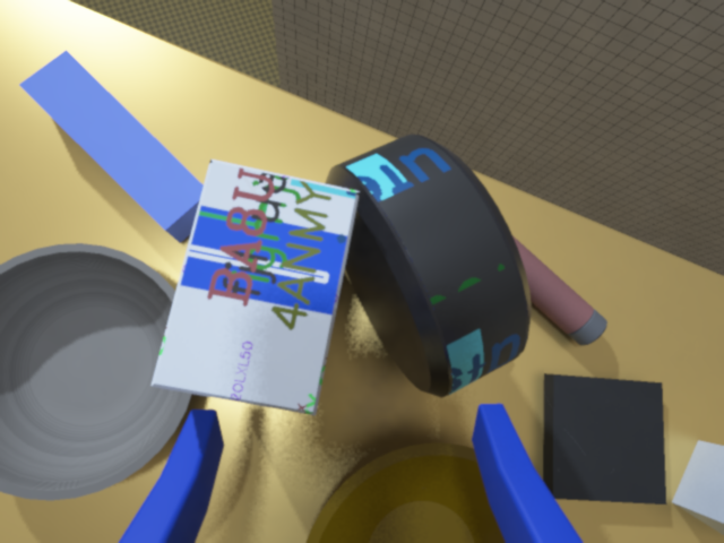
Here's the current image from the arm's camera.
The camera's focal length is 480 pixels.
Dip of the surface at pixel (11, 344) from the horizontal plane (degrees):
38 deg
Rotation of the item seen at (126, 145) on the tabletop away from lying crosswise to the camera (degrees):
44 deg
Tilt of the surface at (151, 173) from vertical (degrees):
90 deg
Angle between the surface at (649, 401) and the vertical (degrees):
90 deg
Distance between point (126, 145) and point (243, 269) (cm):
11 centimeters
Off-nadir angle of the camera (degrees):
12 deg
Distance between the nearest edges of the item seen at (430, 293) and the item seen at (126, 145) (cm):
5 centimeters
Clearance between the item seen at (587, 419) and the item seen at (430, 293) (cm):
4 centimeters
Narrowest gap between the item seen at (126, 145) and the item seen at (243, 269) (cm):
2 centimeters
